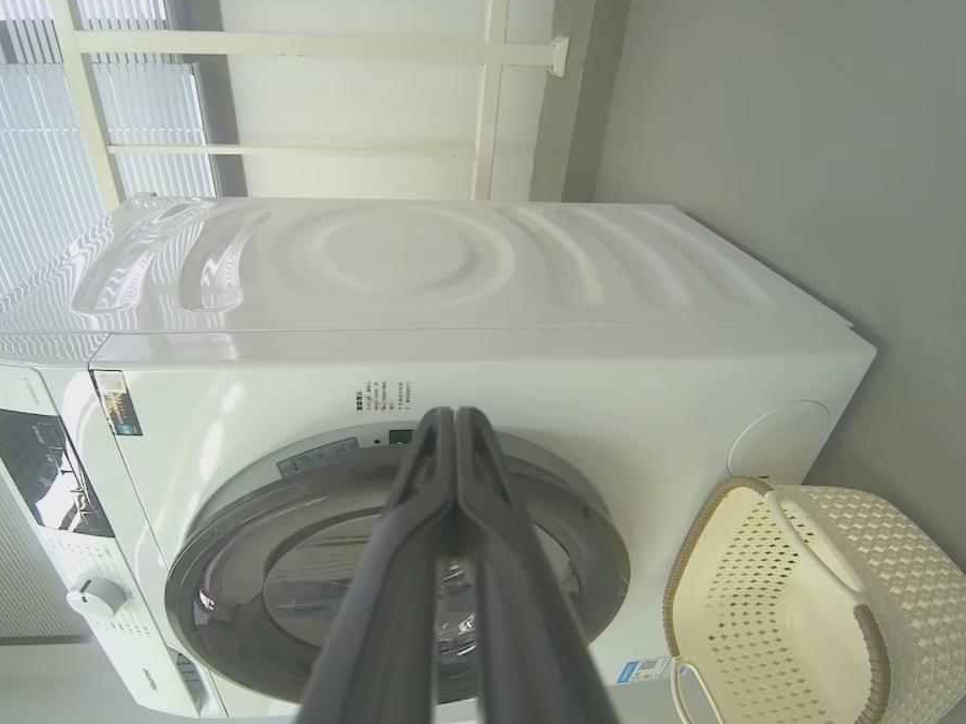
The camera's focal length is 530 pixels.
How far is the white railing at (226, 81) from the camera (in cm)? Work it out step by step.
Actual size ≈ 94.2 cm
Edge pixels: (68, 81), (500, 81)
Size in pixels = 500 - 68 = 432 px
Distance = focal length × actual size / size in pixels = 530 × 94.2 / 432 = 115.6 cm
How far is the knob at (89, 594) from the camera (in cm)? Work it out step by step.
Actual size ≈ 5.9 cm
Edge pixels: (72, 586), (119, 609)
Size in pixels = √((119 - 72)² + (609 - 586)²) = 52 px
Distance = focal length × actual size / size in pixels = 530 × 5.9 / 52 = 60.1 cm
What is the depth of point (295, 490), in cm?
44.8
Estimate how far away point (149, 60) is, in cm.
118.9
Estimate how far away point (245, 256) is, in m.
0.599
